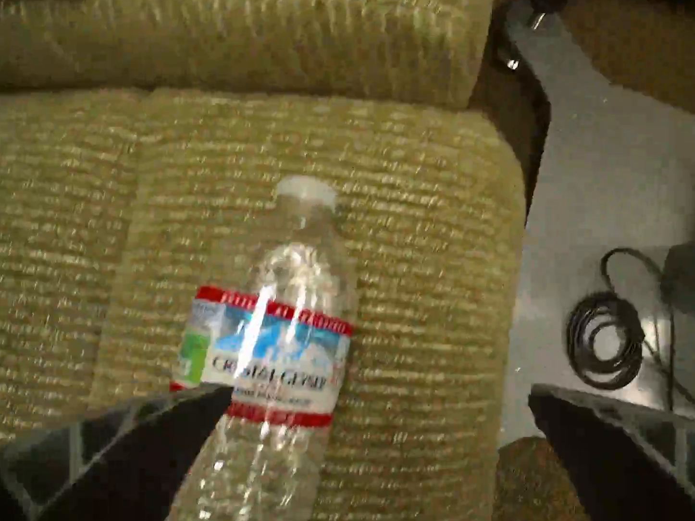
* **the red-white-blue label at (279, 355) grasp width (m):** 0.043
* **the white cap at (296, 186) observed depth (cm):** 19.4
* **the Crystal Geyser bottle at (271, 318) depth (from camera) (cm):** 16.5
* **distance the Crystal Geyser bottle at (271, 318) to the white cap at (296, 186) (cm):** 6.0
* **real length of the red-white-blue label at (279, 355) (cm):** 6.1
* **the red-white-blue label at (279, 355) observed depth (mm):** 163
